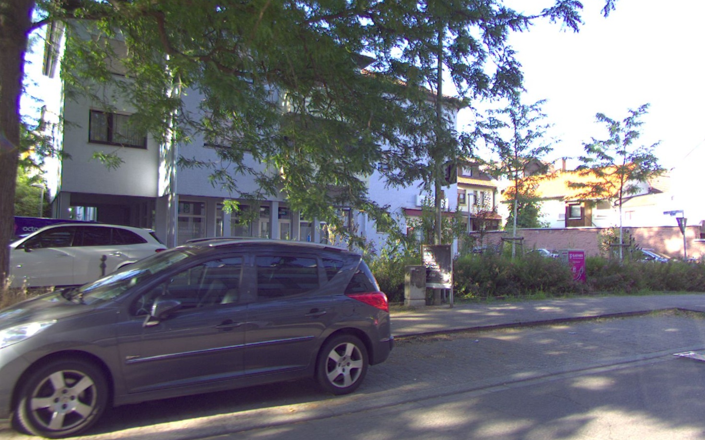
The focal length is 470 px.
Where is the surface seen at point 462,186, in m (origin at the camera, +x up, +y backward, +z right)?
(3.35, -49.35, 11.24)

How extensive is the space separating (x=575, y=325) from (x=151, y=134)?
26.3 feet

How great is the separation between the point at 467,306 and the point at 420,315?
1.62m

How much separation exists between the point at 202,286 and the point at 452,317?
5168mm

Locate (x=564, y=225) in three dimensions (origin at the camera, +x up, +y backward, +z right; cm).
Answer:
(-37, -3380, 1458)

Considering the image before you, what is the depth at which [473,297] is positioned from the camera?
1103 centimetres

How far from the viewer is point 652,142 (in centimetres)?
1796

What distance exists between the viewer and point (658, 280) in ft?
52.1

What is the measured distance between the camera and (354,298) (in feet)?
16.4

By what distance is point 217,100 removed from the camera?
12.7 feet

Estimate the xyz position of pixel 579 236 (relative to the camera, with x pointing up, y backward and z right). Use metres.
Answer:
(-1.05, -33.04, 15.24)

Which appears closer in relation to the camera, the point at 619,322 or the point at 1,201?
the point at 1,201

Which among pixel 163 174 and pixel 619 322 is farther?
pixel 163 174

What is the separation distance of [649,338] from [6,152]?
1129cm

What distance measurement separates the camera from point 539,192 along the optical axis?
137 feet

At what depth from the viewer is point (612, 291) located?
13.8 m

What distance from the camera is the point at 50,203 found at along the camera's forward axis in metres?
21.1

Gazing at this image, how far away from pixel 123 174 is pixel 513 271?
1481cm

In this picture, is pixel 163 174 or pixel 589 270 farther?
pixel 163 174

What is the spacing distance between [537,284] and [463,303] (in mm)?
3226

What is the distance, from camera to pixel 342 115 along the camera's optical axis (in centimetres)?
666

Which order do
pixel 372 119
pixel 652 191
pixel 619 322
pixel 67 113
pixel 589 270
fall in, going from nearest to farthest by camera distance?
pixel 372 119 → pixel 619 322 → pixel 589 270 → pixel 67 113 → pixel 652 191

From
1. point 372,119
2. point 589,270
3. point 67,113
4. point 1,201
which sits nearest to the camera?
point 372,119
